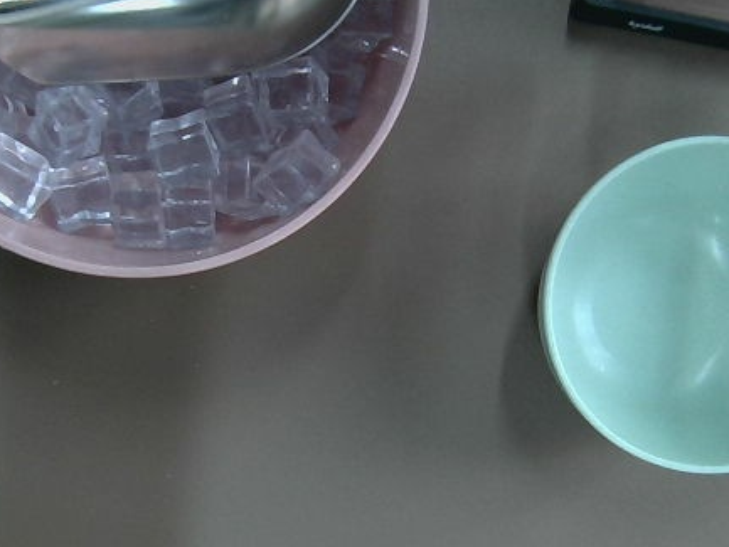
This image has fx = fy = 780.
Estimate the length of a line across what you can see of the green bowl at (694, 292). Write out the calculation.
True span ≈ 13.4 cm
Edges: (694, 138), (694, 472)
Span in pixels = 472 - 138 = 334 px
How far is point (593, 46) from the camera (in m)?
0.366
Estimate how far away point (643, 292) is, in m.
0.362
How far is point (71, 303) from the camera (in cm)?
35.7
